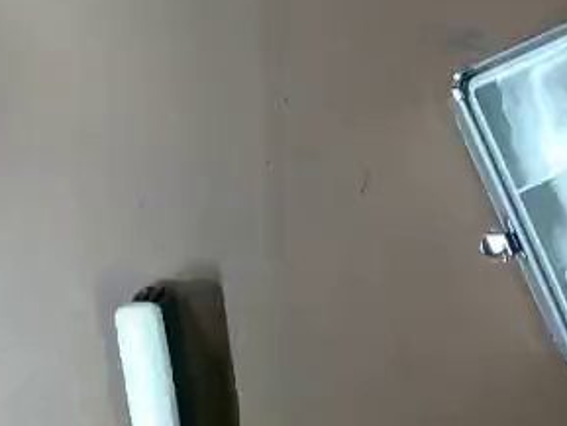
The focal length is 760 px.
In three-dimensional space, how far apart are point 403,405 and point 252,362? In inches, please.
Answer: Around 5.4 in.
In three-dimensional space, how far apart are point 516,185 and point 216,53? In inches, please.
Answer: Around 11.3 in.
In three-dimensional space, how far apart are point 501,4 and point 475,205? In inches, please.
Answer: Around 6.8 in.
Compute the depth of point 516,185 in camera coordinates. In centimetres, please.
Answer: Around 52.8 cm.
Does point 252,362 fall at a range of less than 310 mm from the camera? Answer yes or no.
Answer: No.
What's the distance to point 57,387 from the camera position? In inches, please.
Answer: Around 27.9 in.
